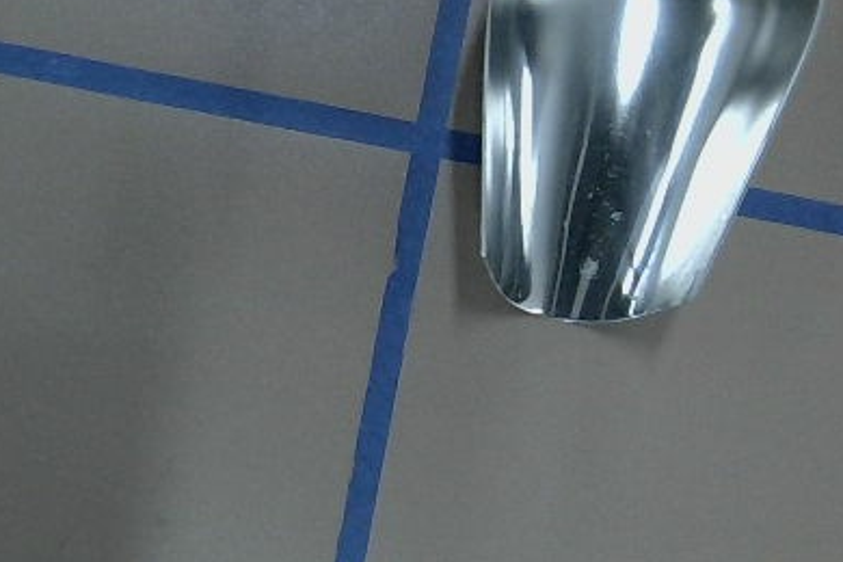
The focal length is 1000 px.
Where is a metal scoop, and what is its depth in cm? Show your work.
Pixel: (645, 83)
Endpoints: (482, 76), (791, 87)
Span in the image = sqrt((791 - 482)^2 + (87 - 76)^2) = 309 px
True span ≈ 8.9 cm
Distance from the camera = focal length * true span / span in the image = 1000 * 8.9 / 309 = 28.8 cm
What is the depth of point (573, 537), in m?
0.328
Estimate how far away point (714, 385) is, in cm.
32.8
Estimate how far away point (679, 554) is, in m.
0.329
